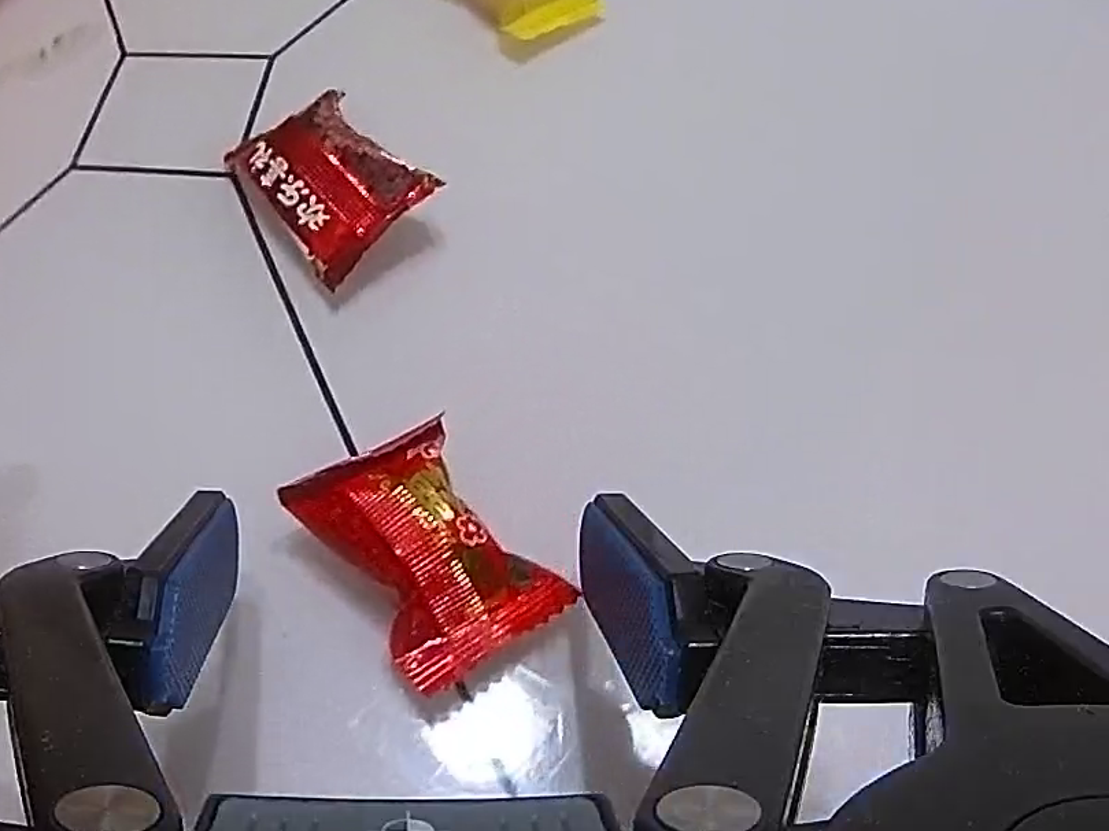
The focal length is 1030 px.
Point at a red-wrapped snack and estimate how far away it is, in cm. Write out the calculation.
Location: (390, 512)
Endpoints: (364, 454), (500, 648)
Apparent size = √((500 - 364)² + (648 - 454)²) = 237 px
True size ≈ 4.2 cm
Depth = focal length × true size / apparent size = 1030 × 4.2 / 237 = 18.3 cm
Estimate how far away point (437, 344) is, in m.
0.219
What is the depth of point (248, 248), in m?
0.238
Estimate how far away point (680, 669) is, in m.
0.095
